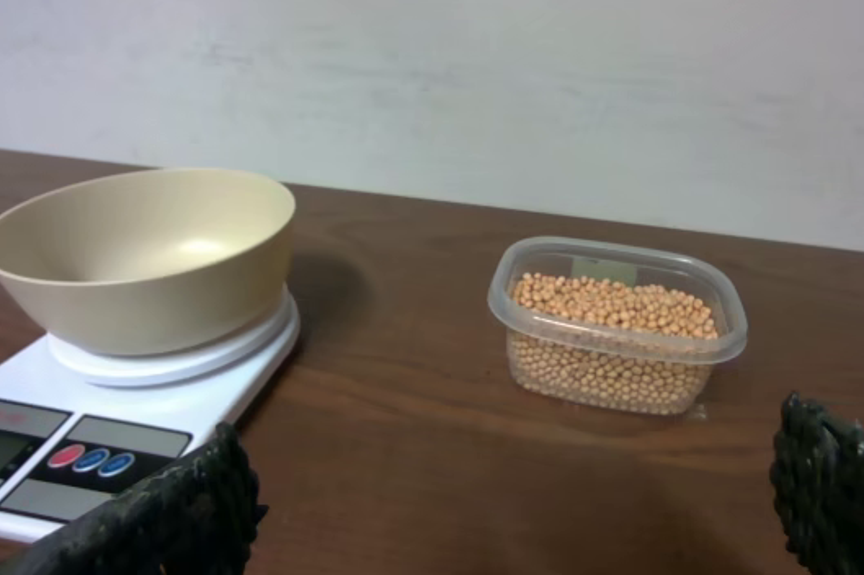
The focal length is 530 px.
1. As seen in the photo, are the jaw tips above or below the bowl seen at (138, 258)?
Below.
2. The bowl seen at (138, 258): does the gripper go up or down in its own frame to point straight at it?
Down.
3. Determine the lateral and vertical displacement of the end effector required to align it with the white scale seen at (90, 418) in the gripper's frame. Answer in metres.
0.225 m left, then 0.119 m down.
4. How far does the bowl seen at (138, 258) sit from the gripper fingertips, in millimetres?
387 mm.
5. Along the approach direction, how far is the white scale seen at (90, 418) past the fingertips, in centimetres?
15.6 cm.
